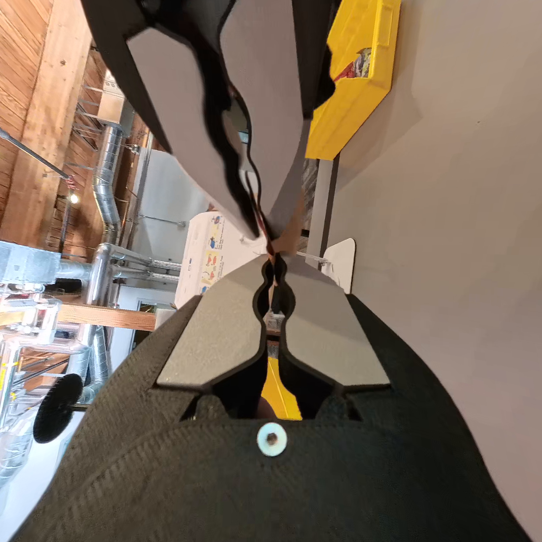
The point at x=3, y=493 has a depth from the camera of 93.4 inches.
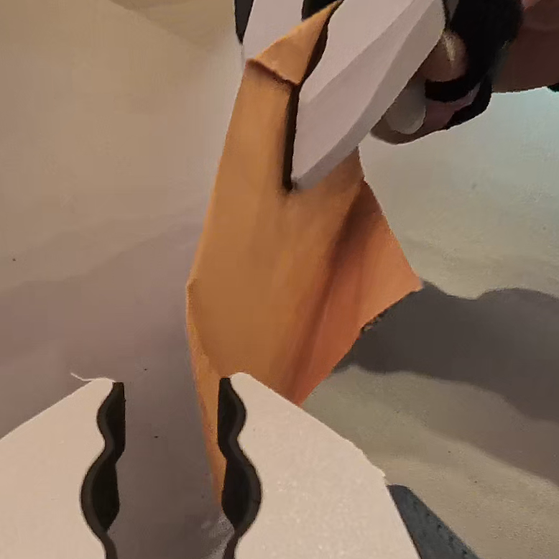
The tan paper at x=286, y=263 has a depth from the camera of 7.1 inches.
